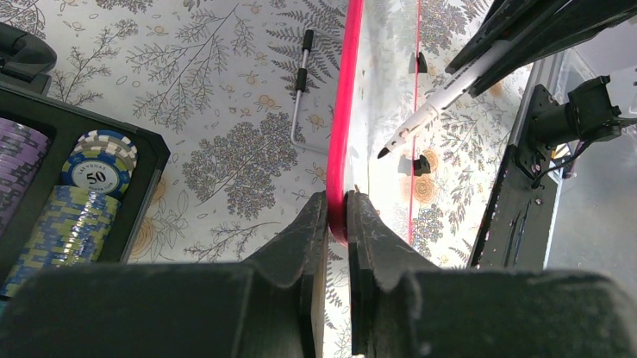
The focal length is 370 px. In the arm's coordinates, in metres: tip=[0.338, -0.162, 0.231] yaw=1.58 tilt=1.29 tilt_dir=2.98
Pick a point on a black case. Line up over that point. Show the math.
Black case: pixel (52, 116)
Going straight down, the gripper lands at: (222, 253)
Error right in the image ≈ -0.133 m
Error up in the image ≈ 0.076 m
Image right, in the arm's axes = (cos(yaw), sin(yaw)) = (cos(1.58), sin(1.58)) = (-0.009, 1.000)
Image up, in the arm's axes = (-sin(yaw), cos(yaw)) = (-1.000, -0.009)
Move = error right * image right + error up * image up = -0.133 * (-0.009, 1.000) + 0.076 * (-1.000, -0.009) = (-0.075, -0.134) m
Target = tip + move = (0.338, -0.162) + (-0.075, -0.134) = (0.263, -0.296) m
Length of the move = sqrt((-0.075)^2 + (-0.134)^2) = 0.154 m
Already lined up (within 0.02 m)? 0.154 >= 0.02, so no
